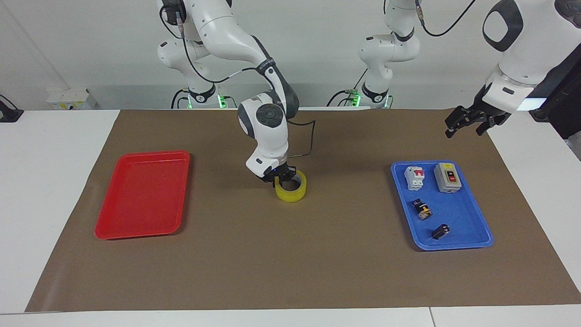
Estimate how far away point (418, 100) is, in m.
2.067
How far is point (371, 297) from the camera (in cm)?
80.0
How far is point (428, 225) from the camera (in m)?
0.930
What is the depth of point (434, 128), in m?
1.199
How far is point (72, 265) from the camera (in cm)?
83.7
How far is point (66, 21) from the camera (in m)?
1.491
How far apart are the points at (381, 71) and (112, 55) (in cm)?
155.2
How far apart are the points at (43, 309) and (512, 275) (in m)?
1.359
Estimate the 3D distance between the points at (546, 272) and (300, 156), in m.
0.869
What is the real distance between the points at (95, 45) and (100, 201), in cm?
116.5
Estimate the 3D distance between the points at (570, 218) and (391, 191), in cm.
62.3
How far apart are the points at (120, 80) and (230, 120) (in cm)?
110.6
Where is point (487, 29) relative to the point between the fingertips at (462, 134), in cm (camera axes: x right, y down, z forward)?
-5.0, -20.5, -16.7
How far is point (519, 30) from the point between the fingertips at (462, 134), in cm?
28.9
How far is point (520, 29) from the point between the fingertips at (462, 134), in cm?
29.1
